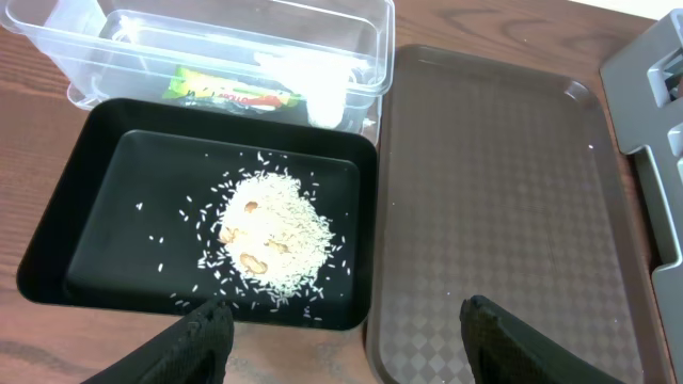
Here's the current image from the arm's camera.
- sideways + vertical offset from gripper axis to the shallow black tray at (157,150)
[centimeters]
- 18.8cm left, 4.3cm down.
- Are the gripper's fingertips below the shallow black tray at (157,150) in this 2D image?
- Yes.
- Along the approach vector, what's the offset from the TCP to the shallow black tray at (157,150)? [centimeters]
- About 25.9cm.
